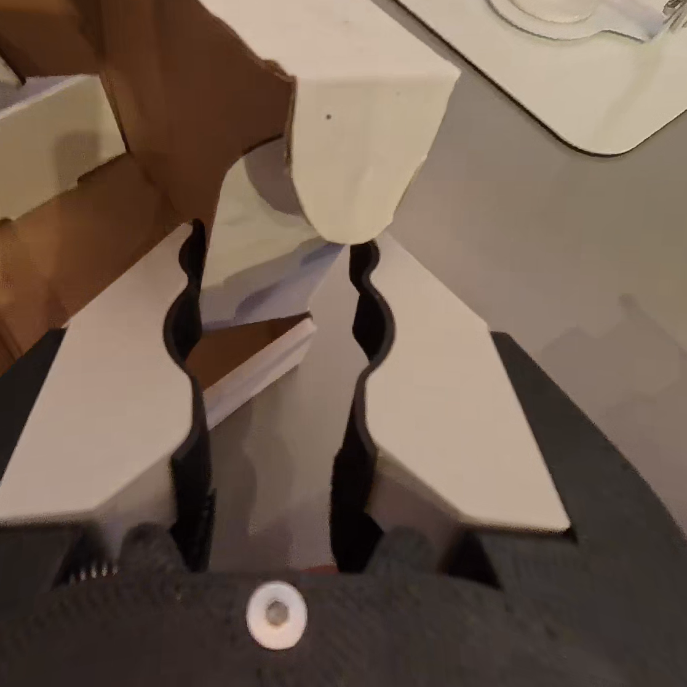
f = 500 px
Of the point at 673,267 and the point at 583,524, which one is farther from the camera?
the point at 673,267
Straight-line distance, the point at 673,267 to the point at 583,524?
about 25.6 centimetres
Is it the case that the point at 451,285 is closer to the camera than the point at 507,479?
no
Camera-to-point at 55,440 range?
about 6.9 centimetres
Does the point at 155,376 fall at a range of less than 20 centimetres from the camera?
yes
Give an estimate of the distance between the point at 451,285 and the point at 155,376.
about 19.6 centimetres
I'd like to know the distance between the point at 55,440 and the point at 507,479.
about 6.3 centimetres
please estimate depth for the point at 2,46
about 15.9 centimetres
